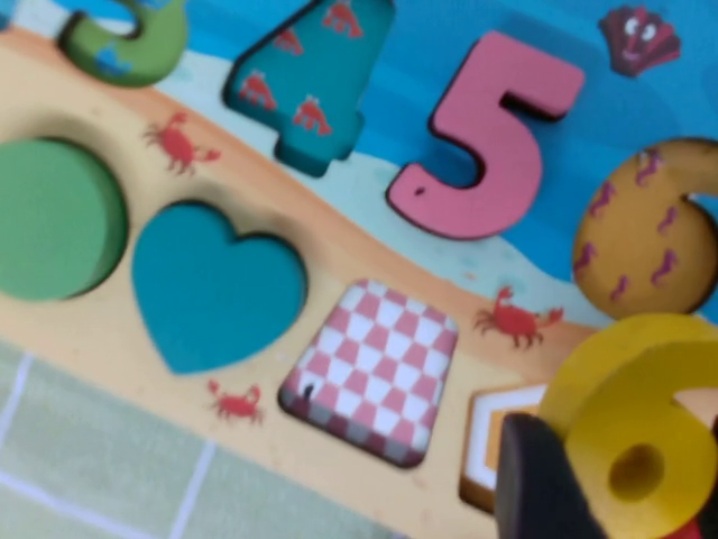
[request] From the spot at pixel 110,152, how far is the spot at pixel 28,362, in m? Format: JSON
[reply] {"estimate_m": 0.053}
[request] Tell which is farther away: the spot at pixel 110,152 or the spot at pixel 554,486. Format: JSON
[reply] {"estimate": "spot at pixel 110,152"}
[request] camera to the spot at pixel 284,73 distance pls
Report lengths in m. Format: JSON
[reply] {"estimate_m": 0.144}
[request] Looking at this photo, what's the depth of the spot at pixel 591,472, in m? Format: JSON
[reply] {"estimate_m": 0.112}
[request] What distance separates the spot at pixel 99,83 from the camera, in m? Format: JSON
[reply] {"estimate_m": 0.146}
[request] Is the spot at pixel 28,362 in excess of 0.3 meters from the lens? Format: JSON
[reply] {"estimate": false}
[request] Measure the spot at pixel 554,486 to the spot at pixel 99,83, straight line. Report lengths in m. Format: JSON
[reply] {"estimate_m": 0.120}
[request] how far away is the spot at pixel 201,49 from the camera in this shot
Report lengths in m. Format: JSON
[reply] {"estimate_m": 0.143}
